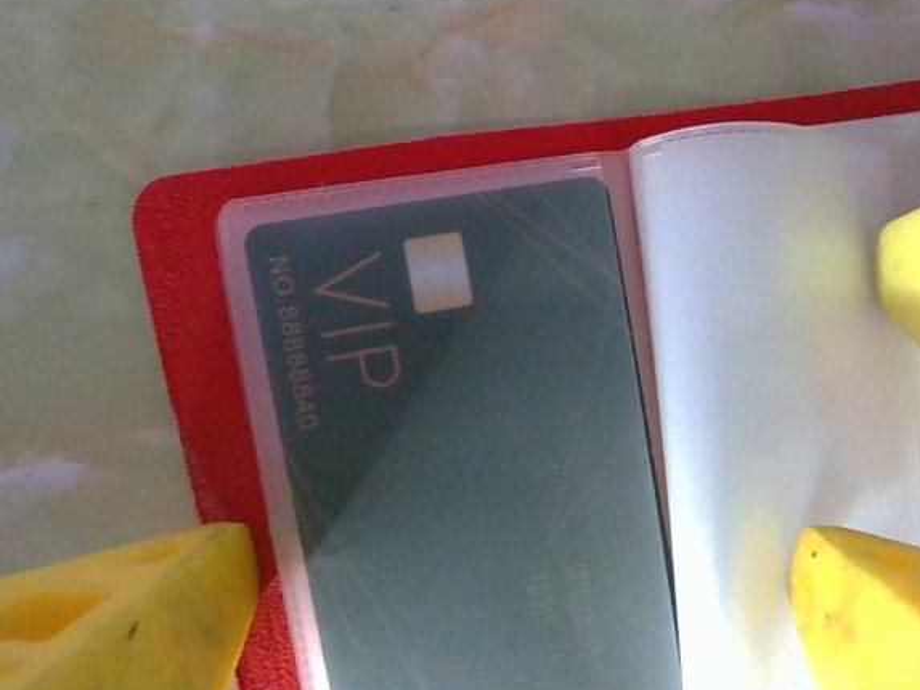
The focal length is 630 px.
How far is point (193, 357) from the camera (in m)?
0.090
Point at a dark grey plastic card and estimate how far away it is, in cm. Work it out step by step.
Location: (447, 337)
Edge pixels: (292, 492), (646, 437)
Size in the image = √((646 − 292)² + (492 − 437)²) = 358 px
Real size ≈ 5.3 cm
Depth = focal length × real size ÷ size in the image = 630 × 5.3 ÷ 358 = 9.3 cm
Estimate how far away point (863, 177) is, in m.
0.108
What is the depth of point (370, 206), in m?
0.091
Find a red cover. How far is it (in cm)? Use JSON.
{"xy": [177, 209], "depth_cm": 9.0}
